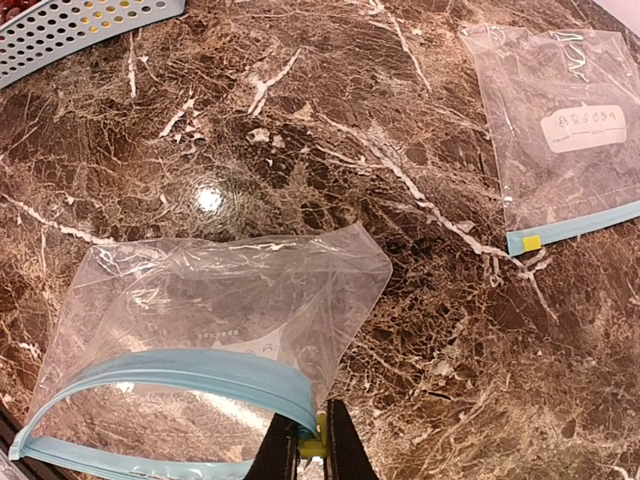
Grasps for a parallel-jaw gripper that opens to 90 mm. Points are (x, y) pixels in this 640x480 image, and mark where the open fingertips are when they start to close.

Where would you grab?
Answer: [[68, 367], [88, 413]]

